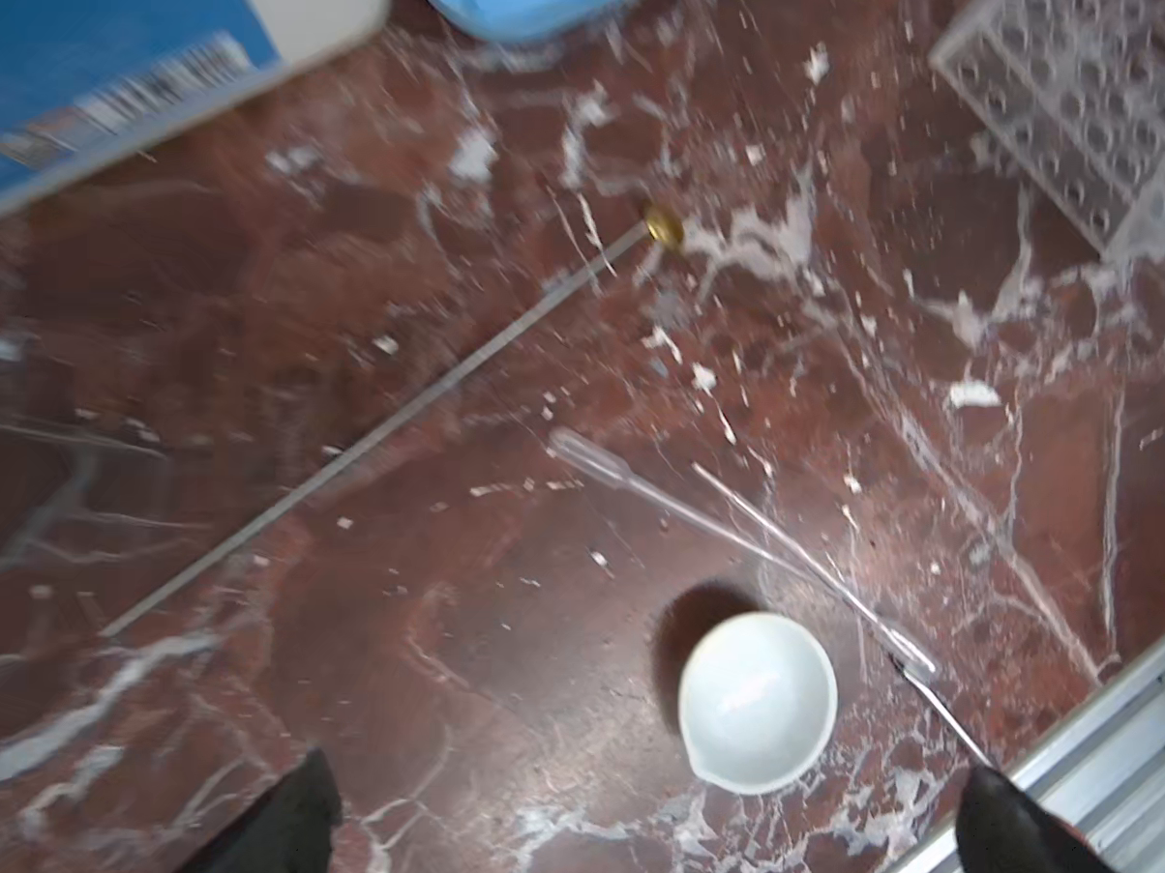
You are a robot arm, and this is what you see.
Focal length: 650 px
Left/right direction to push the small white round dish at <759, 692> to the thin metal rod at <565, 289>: left.
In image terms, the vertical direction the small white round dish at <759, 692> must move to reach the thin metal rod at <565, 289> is up.
